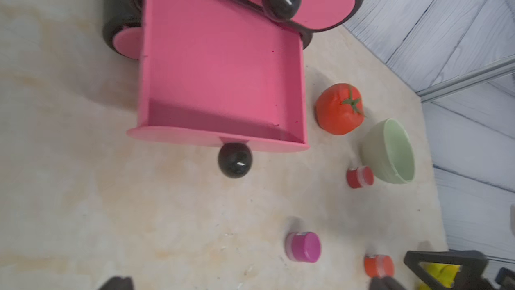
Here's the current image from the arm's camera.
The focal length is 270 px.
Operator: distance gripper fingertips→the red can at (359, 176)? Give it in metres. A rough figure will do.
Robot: 0.43 m in a straight line.
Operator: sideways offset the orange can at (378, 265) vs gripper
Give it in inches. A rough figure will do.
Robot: Looks like 8 in to the right.
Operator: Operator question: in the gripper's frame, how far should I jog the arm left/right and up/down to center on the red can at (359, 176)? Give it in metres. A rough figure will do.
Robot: Move 0.20 m to the right and 0.20 m down.
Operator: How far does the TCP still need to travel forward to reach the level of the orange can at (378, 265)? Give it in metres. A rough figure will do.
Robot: Still 0.23 m.
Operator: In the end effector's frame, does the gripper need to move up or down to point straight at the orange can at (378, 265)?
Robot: You'd move down.
